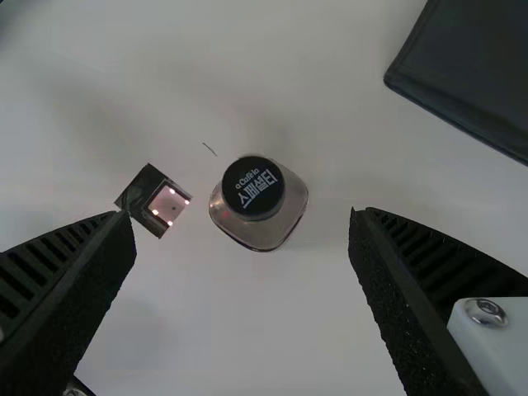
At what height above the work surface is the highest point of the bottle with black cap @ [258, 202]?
16.1cm
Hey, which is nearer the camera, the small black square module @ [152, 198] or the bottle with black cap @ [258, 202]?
The bottle with black cap
